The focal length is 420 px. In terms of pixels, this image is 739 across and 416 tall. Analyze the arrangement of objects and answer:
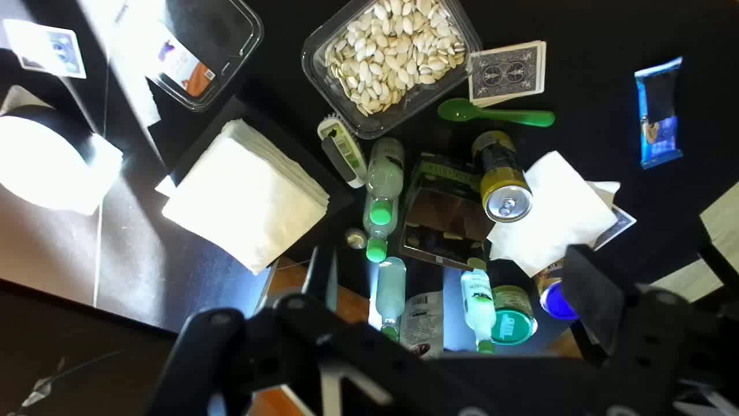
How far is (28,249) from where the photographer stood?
2.679 feet

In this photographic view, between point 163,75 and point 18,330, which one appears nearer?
point 163,75

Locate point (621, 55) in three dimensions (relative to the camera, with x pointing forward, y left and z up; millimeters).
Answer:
(520, -307, 191)

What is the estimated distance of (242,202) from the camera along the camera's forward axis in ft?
1.935

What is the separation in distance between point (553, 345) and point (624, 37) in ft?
1.926

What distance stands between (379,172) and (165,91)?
0.332 meters

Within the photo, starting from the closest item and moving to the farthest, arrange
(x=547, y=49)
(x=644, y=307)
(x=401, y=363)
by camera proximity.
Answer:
(x=401, y=363), (x=644, y=307), (x=547, y=49)

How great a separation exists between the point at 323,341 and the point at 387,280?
2.003 feet

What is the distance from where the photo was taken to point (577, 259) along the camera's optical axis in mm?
149

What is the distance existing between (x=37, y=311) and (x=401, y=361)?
4.808ft

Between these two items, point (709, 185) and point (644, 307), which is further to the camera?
point (709, 185)

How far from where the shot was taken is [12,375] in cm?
108.3

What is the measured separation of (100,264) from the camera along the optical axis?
2.707 feet

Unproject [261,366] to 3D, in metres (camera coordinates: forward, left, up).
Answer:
(0.112, 0.029, -0.041)

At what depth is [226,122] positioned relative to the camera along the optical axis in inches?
22.73

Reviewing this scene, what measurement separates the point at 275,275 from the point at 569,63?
21.11 inches

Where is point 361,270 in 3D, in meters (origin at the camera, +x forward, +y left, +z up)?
(0.767, 0.018, -0.109)

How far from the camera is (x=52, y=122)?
607mm

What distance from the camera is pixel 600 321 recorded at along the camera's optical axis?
13.4 centimetres

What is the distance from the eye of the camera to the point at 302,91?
0.585 metres

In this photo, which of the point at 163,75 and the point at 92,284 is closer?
the point at 163,75

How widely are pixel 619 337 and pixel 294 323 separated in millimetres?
76

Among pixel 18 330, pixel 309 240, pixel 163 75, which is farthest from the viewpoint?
pixel 18 330
